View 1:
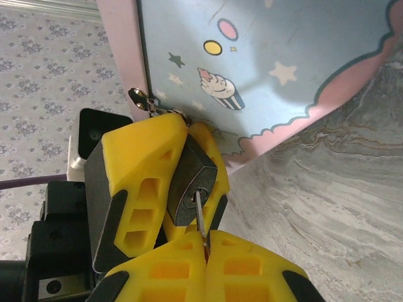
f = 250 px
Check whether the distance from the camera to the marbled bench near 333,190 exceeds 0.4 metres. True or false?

false

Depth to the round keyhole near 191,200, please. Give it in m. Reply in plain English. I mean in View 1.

About 0.102 metres from the camera.

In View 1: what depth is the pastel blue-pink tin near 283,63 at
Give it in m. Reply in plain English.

0.062 metres or so.

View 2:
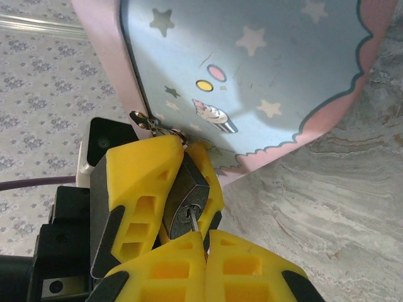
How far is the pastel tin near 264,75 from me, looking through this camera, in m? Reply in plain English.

0.063 metres or so.

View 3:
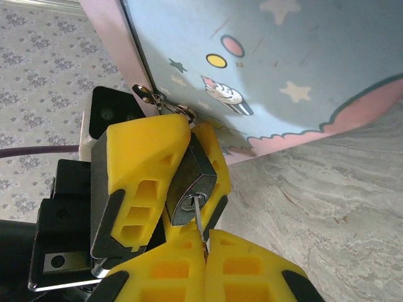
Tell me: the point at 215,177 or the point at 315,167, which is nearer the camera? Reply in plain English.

Looks like the point at 215,177.

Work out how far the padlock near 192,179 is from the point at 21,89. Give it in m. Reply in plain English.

~0.786 metres

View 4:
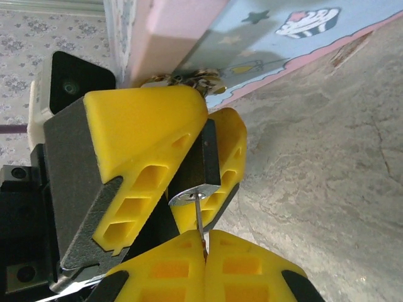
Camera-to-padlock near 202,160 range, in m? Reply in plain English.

Close to 0.092 metres.

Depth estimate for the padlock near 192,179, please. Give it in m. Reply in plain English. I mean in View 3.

Depth: 0.097 metres.

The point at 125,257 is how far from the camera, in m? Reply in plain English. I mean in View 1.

Somewhere near 0.104 metres.

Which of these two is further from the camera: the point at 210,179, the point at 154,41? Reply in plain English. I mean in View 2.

The point at 210,179 is further away.

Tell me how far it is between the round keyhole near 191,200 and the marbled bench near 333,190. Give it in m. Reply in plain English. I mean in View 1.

Just about 0.124 metres.

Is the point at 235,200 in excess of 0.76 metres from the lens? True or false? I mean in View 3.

false

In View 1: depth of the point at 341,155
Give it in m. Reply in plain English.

Approximately 0.171 metres.

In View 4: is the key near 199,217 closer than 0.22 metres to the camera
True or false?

true

